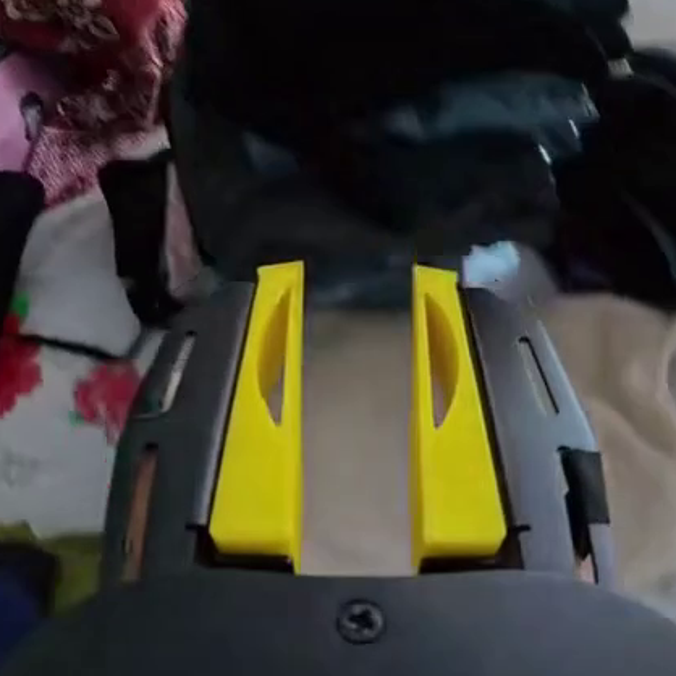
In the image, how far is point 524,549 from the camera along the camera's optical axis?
0.205ft

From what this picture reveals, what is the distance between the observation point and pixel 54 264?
18.91 inches

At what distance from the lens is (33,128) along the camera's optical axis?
1.614 ft

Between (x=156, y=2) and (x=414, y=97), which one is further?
(x=156, y=2)

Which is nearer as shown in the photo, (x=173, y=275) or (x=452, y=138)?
(x=452, y=138)

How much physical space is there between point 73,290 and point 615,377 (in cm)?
58.7

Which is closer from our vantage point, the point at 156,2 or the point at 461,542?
the point at 461,542

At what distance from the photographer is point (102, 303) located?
17.87 inches

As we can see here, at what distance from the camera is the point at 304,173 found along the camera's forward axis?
277 mm

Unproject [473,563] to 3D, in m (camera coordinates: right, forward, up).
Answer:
(0.021, 0.066, -0.036)

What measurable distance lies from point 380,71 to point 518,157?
0.126m

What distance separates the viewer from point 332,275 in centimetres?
38.9

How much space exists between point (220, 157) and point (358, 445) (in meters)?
0.247

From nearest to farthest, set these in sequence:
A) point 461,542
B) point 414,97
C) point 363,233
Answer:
1. point 461,542
2. point 414,97
3. point 363,233

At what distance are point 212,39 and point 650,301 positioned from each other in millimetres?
458

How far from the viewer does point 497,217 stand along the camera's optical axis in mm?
332

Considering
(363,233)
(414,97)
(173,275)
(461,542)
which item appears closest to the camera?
(461,542)

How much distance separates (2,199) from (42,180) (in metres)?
0.102

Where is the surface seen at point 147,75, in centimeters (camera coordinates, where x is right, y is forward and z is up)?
(-27.4, 53.7, 35.6)

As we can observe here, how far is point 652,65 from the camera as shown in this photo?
31.2cm

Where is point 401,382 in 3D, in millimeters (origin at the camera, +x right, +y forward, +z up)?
(56, 405, -40)

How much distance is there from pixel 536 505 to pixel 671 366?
0.590m

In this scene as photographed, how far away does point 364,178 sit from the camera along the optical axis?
28.4cm
